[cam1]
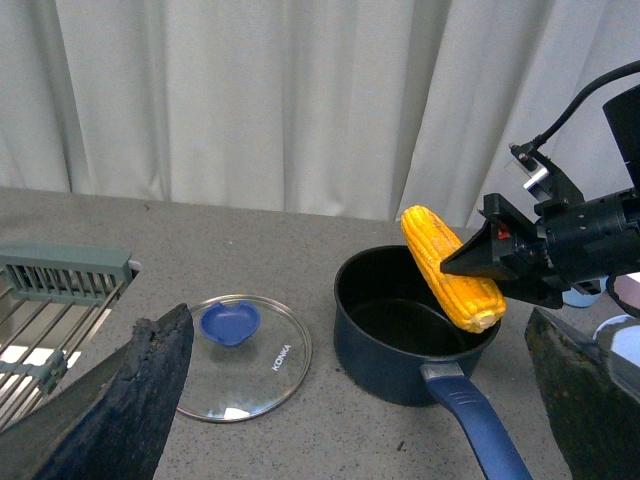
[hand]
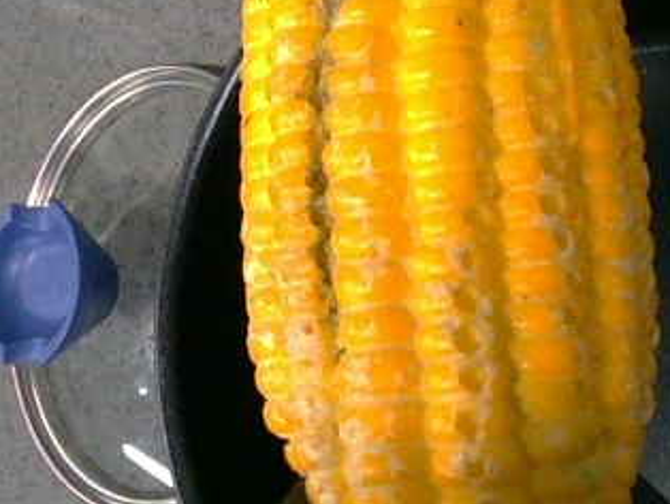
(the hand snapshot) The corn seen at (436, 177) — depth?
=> 79mm
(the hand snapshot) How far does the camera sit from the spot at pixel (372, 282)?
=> 79mm
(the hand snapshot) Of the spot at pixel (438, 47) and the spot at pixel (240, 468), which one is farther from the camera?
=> The spot at pixel (240, 468)
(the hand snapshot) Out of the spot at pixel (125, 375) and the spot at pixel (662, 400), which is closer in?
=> The spot at pixel (662, 400)
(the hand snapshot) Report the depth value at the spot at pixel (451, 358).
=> 76mm
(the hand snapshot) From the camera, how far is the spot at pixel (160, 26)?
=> 354mm
